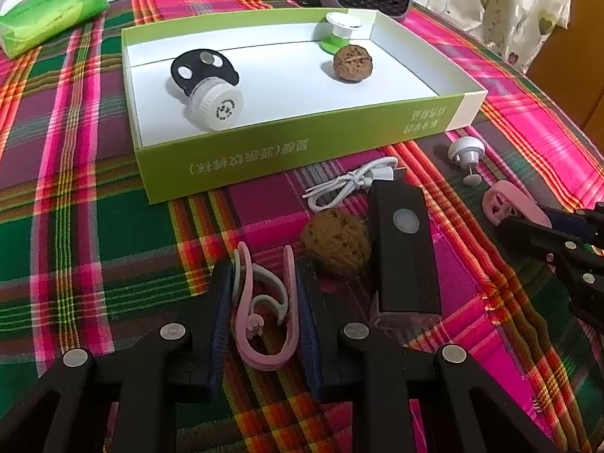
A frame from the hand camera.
Q1. Would the walnut go between two walls 10 millimetres apart? Return a boolean.
A1. False

Q2. Report the point-to-point distance between the walnut at (336, 242) and the green tissue pack at (50, 11). Tell me briefly.
A2. approx 368 millimetres

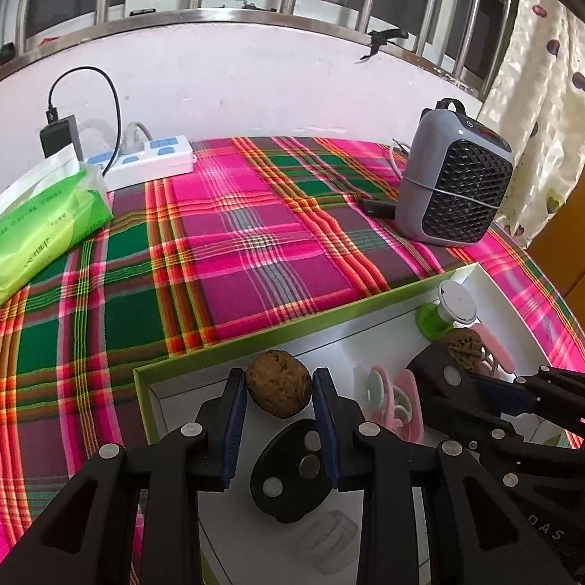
Q3. Report the point-to-point distance between the brown walnut at (277, 383) and the grey fan heater at (454, 176). Tell me briefly.
A3. approx 213 millimetres

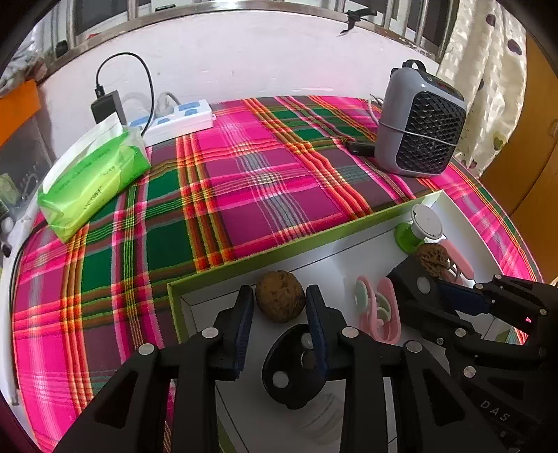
Q4. Report the point-to-point distance between the white power strip at (178, 118) and the brown walnut at (280, 296). Tell me briefly.
A4. approx 268 millimetres

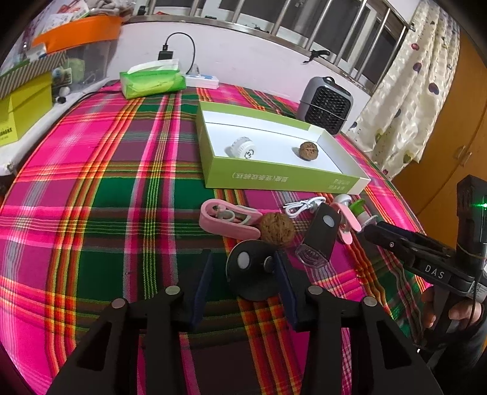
Q5. Report the point-to-point distance between the white roll at (242, 148) and the green box lid at (274, 182). Tell me briefly.
A5. approx 50 millimetres

